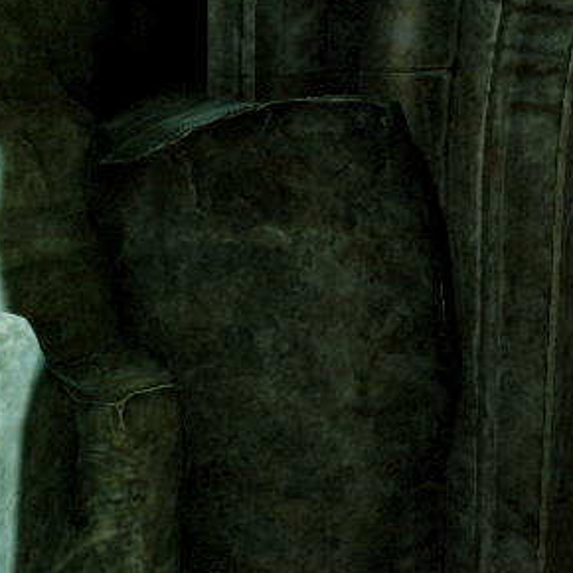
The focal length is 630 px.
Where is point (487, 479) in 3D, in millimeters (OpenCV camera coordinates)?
(713, 700, 2492)

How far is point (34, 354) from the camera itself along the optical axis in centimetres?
147

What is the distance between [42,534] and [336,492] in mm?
1167

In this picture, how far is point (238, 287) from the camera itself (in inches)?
80.8

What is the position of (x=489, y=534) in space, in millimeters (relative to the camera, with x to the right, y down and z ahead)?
(732, 918, 2545)

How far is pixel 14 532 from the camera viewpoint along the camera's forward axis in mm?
1450

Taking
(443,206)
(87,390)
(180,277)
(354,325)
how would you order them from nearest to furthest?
(87,390), (180,277), (354,325), (443,206)

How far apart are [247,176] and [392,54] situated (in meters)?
0.64

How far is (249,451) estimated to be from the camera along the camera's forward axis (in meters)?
2.26

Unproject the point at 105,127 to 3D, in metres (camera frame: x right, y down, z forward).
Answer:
(-0.66, -0.58, 2.20)

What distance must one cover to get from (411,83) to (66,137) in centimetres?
114

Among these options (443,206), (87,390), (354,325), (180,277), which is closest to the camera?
(87,390)

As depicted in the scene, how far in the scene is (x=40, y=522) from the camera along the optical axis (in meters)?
1.57

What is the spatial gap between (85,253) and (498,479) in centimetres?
169

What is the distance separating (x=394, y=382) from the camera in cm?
230

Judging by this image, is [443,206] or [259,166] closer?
[259,166]

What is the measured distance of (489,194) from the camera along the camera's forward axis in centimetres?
220

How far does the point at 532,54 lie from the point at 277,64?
32.3 inches

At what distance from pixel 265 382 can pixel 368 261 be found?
0.53 metres

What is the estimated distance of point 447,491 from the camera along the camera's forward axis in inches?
104

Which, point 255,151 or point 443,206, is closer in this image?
point 255,151

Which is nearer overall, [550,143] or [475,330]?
[550,143]

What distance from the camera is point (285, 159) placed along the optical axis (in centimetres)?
204
